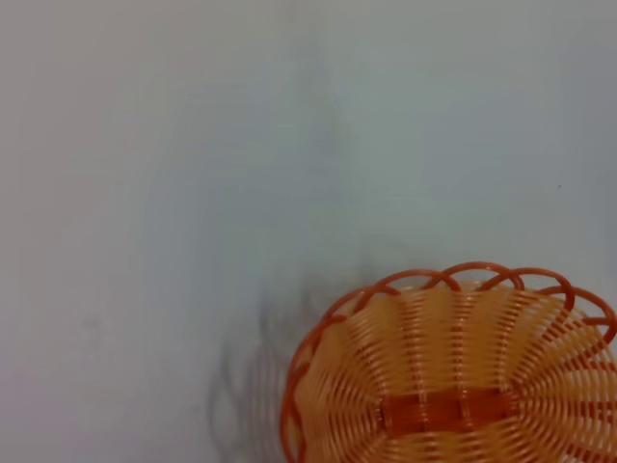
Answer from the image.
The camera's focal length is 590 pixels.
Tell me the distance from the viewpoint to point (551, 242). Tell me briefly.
Point (551, 242) sits about 11.7 inches away.

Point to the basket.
(453, 367)

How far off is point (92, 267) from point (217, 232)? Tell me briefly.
That's roughly 2.3 inches.

